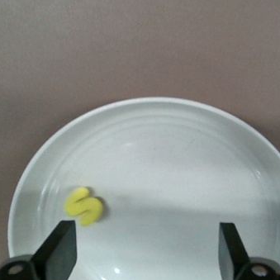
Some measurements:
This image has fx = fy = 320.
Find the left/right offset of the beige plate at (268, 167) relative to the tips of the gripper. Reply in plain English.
7.5 centimeters to the right.
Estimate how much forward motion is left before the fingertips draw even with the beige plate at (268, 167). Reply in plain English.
4.6 centimeters in the pointing direction.
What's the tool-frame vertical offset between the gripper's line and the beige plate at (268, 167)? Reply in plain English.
Just 2.3 centimeters up.
